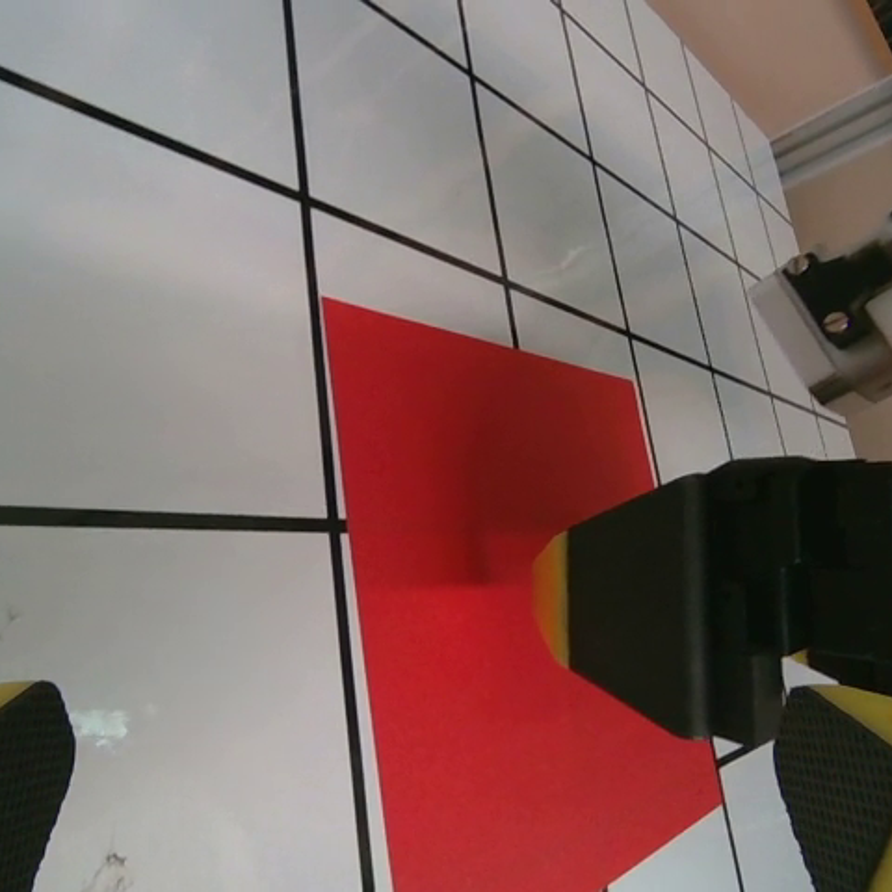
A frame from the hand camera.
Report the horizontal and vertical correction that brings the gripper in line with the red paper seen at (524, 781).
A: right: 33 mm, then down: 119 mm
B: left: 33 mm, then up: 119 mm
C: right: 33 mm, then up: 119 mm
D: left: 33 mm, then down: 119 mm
A
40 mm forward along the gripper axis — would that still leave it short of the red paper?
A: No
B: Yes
B
